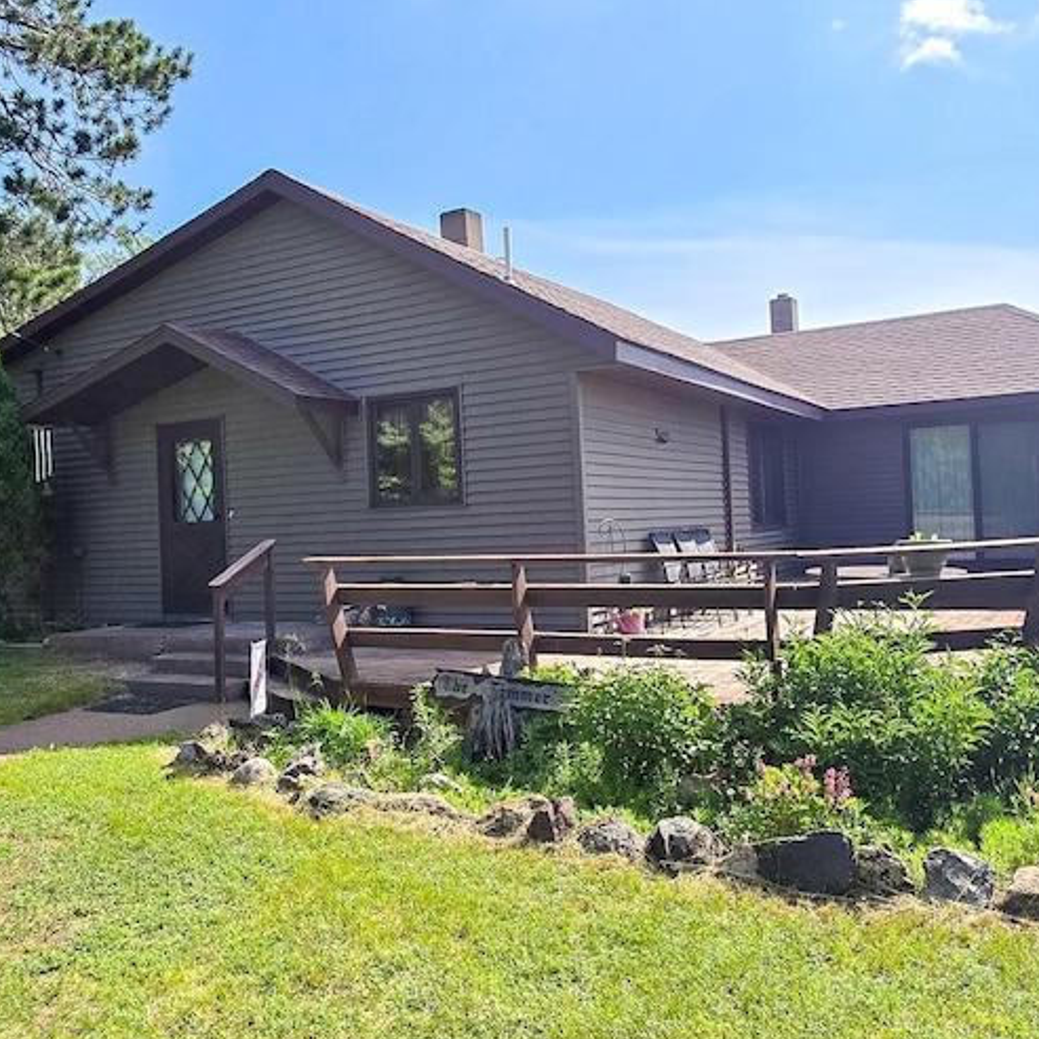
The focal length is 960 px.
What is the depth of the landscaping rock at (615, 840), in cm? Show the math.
Endpoints: (578, 832), (645, 842)
Real span ≈ 30.1 cm
Span in pixels = √((645 − 578)² + (842 − 832)²) = 68 px
Distance = focal length × real span / span in pixels = 960 × 30.1 / 68 = 424.9 cm
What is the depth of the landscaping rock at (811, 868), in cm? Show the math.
Endpoints: (756, 864), (856, 864)
Real span ≈ 39.5 cm
Span in pixels = 856 − 756 = 100 px
Distance = focal length × real span / span in pixels = 960 × 39.5 / 100 = 379.2 cm
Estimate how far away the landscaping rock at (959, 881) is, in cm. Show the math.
Endpoints: (923, 877), (996, 877)
Real span ≈ 27.8 cm
Span in pixels = 996 − 923 = 73 px
Distance = focal length × real span / span in pixels = 960 × 27.8 / 73 = 365.6 cm
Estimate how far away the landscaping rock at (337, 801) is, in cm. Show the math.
Endpoints: (302, 803), (372, 793)
Real span ≈ 36.9 cm
Span in pixels = √((372 − 302)² + (803 − 793)²) = 71 px
Distance = focal length × real span / span in pixels = 960 × 36.9 / 71 = 498.9 cm
